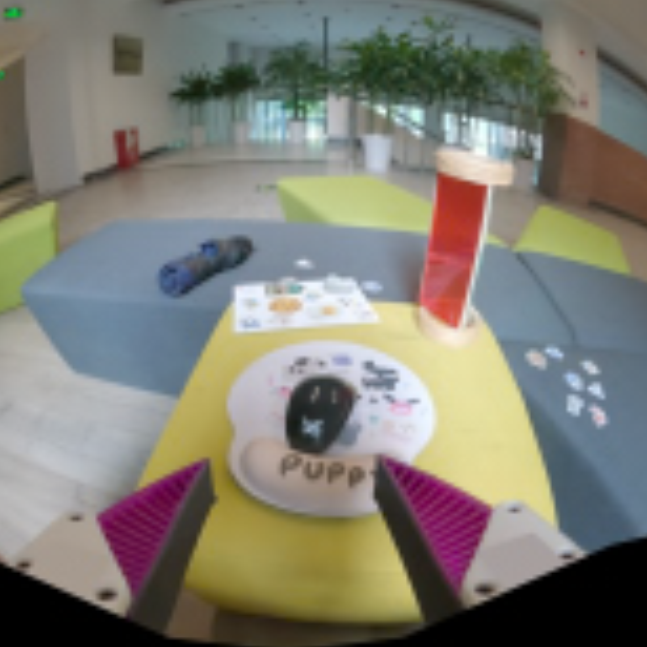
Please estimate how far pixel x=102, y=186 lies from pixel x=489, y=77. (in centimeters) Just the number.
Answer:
470
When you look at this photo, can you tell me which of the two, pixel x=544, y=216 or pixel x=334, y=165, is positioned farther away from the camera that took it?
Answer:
pixel x=334, y=165
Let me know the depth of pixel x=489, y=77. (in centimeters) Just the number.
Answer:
312
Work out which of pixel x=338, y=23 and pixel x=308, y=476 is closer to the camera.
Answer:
pixel x=308, y=476
